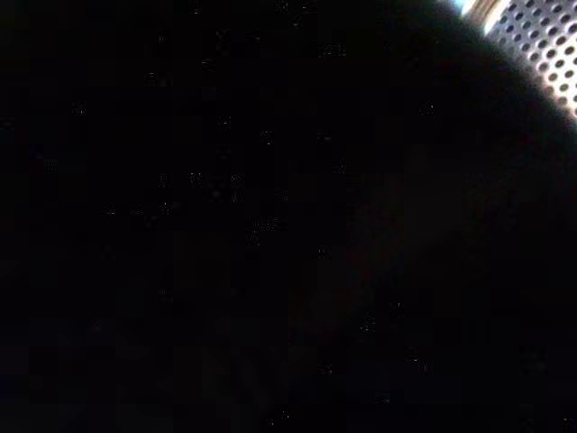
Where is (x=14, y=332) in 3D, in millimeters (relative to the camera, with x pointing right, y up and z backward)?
(-64, -28, -85)

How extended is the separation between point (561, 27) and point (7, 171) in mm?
513

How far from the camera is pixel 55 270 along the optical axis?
0.301 ft

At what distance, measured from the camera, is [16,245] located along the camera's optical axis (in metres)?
0.09

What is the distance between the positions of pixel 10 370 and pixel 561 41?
0.53 m

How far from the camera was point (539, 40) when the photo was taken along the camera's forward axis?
0.41 metres

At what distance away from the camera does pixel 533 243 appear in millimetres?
101

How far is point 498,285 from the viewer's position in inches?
3.57

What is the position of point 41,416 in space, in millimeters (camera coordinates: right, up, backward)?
(-57, -47, -84)

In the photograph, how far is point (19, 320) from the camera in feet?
0.28

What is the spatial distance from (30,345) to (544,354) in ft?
0.40

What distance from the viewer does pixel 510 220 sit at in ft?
0.34

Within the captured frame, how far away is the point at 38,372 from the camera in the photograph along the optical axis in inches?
3.33

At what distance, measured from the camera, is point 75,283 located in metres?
0.09

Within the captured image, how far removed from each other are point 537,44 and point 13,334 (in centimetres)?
53.1

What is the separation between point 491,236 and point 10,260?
12.6 cm

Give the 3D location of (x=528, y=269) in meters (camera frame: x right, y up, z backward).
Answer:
(0.062, -0.015, -0.094)
